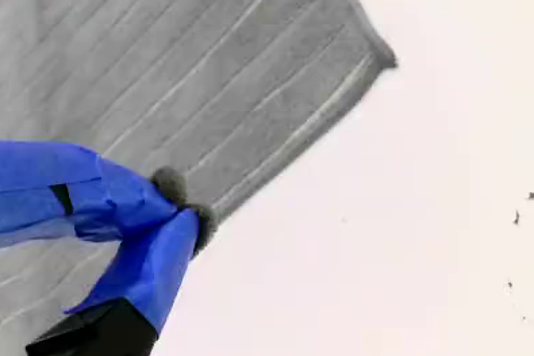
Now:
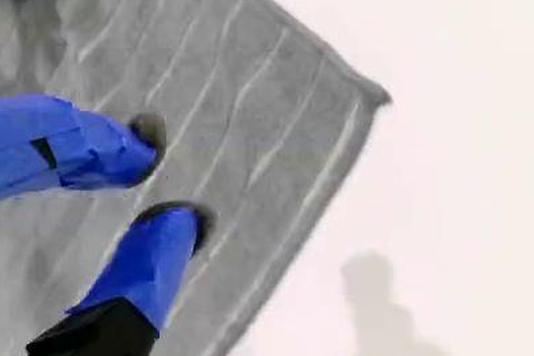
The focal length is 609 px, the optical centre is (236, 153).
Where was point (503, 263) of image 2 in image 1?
[448, 123]
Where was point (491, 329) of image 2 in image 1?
[423, 181]
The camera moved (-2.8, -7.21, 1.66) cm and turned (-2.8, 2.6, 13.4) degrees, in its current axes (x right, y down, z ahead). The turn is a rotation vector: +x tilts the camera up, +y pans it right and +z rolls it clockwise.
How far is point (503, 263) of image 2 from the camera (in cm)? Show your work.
Same point in image 1: (448, 123)
Lens distortion: small
Without the rotation = (448, 123) rotated by (2.8, -2.6, -13.4) degrees = (403, 49)
Parallax in y = 49 - 263 = -214 px
Pixels from centre = 49 - 153 = -104 px
Depth = (focal length * move down - pixels from centre * move ahead) / parallax = (609 * (-7.21) - (-104) * 1.66) / (-214) = (-4390.89 - (-172.64)) / (-214) = -4218.25 / (-214) = 19.7 cm
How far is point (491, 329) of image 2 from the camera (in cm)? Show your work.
Same point in image 1: (423, 181)
Lens distortion: small
Without the rotation = (423, 181) rotated by (2.8, -2.6, -13.4) degrees = (391, 111)
Parallax in y = 111 - 329 = -218 px
Pixels from centre = 111 - 153 = -42 px
Depth = (focal length * move down - pixels from centre * move ahead) / parallax = (609 * (-7.21) - (-42) * 1.66) / (-218) = (-4390.89 - (-69.72)) / (-218) = -4321.17 / (-218) = 19.8 cm
